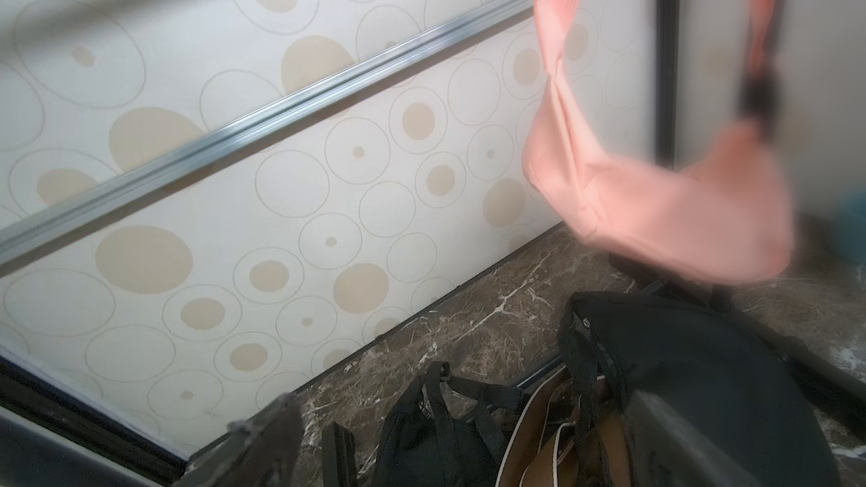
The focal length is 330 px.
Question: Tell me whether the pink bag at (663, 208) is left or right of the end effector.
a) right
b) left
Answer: a

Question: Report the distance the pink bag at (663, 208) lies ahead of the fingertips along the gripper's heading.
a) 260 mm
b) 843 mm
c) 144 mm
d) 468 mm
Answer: c

